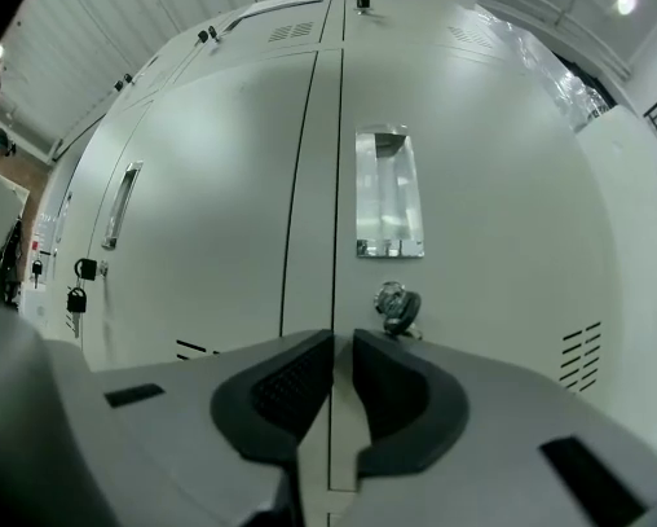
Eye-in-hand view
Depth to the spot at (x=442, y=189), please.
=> 114 mm from the camera.
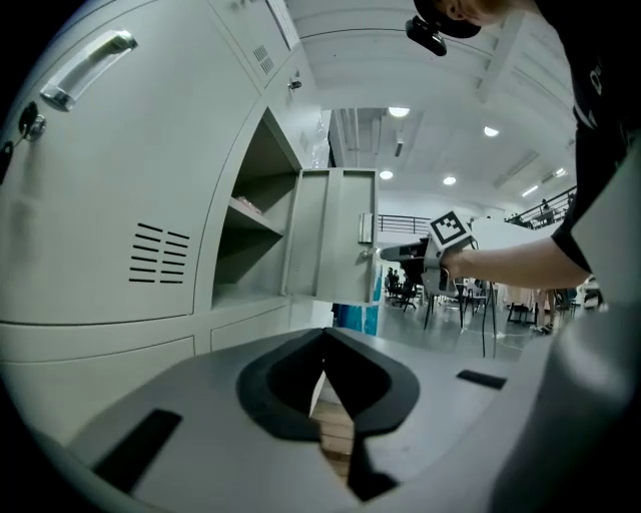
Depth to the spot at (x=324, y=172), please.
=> 466 mm from the camera.
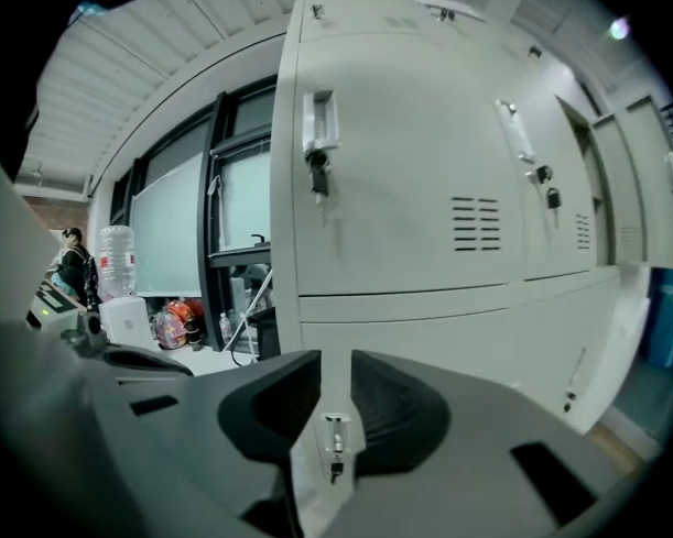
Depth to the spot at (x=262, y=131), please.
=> 854 mm from the camera.
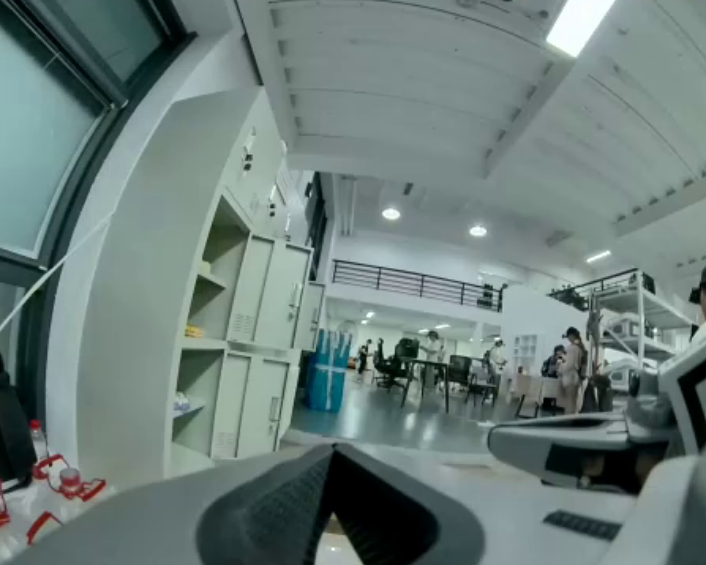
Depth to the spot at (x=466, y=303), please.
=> 5198 mm from the camera.
